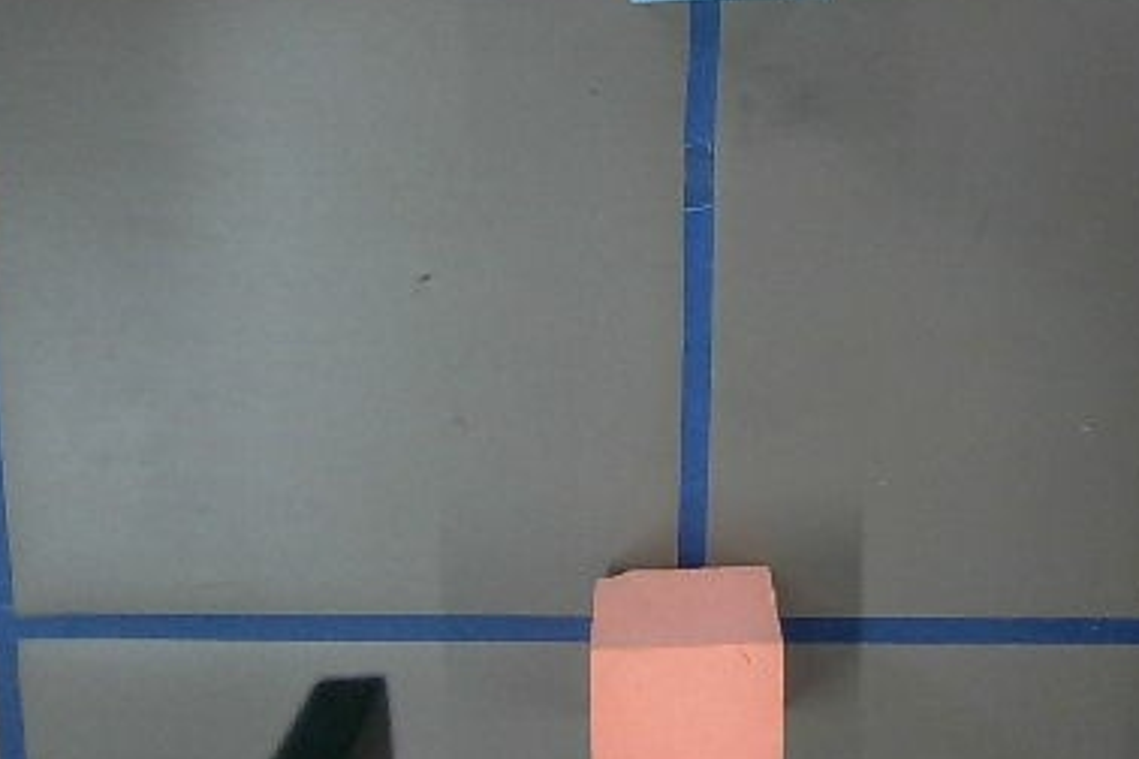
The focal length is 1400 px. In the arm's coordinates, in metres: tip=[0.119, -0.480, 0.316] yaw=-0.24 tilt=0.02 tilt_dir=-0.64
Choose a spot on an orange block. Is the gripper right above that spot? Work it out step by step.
Orange block: pixel (691, 688)
Where the gripper would land: (721, 252)
Offset right in the picture ≈ -0.013 m
Offset up in the picture ≈ -0.131 m
Picture right, in the arm's axes = (cos(yaw), sin(yaw)) = (cos(-0.24), sin(-0.24)) = (0.971, -0.238)
Picture up, in the arm's axes = (-sin(yaw), cos(yaw)) = (0.238, 0.971)
Move = offset right × picture right + offset up × picture up = -0.013 × (0.971, -0.238) + (-0.131) × (0.238, 0.971) = (-0.044, -0.124) m
New position = tip + move = (0.119, -0.480) + (-0.044, -0.124) = (0.075, -0.604) m
Distance to move = √((-0.044)² + (-0.124)²) = 0.132 m
Lined up (within 0.02 m)? 0.132 ≥ 0.02, so no
